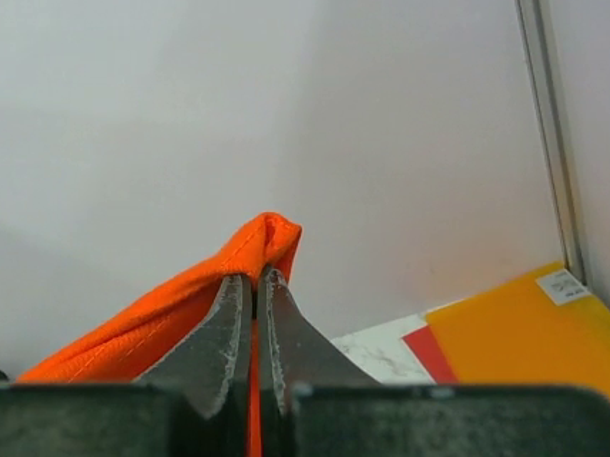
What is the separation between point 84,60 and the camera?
715mm

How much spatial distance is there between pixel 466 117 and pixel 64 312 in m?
0.73

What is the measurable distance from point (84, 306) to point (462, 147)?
2.195 feet

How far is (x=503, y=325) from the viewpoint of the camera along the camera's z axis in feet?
2.89

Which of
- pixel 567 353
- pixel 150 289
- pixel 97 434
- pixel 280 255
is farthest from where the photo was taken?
pixel 150 289

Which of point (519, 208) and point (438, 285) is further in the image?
point (438, 285)

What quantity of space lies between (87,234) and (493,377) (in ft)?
2.11

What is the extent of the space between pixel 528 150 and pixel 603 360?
30.2 centimetres

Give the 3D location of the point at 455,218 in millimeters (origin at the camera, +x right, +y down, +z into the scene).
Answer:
(231, -16, 880)

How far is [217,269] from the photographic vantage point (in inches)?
5.86

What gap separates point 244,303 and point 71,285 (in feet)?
2.92

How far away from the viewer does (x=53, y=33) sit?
694mm

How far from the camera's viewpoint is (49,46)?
0.70 metres

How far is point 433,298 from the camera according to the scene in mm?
968

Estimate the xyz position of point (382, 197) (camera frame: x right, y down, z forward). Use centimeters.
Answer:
(11.6, -4.8, 85.3)

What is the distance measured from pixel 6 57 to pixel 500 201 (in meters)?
0.74

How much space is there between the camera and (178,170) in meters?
0.81

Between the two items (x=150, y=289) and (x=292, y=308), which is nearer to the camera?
(x=292, y=308)

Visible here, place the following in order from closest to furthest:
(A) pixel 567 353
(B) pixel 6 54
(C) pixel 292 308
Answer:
1. (C) pixel 292 308
2. (B) pixel 6 54
3. (A) pixel 567 353

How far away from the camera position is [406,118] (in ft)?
2.58

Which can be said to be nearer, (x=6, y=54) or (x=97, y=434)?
(x=97, y=434)

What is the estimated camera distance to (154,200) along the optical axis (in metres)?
0.83

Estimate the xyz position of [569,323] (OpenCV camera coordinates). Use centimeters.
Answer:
(38.0, 13.7, 83.6)
